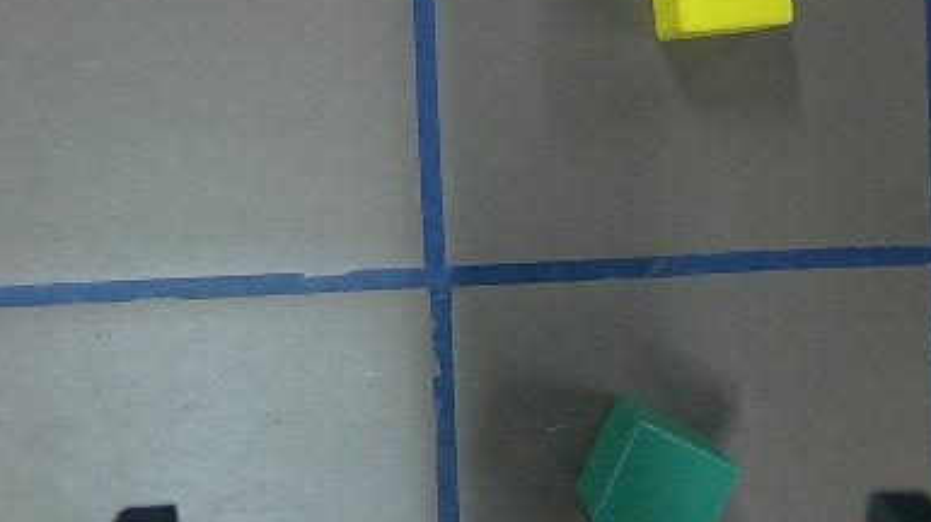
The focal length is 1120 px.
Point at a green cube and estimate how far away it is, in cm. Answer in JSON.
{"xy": [654, 486], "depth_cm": 47.9}
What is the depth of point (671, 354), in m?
0.53
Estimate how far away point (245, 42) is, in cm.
52.5
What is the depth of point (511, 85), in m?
0.53
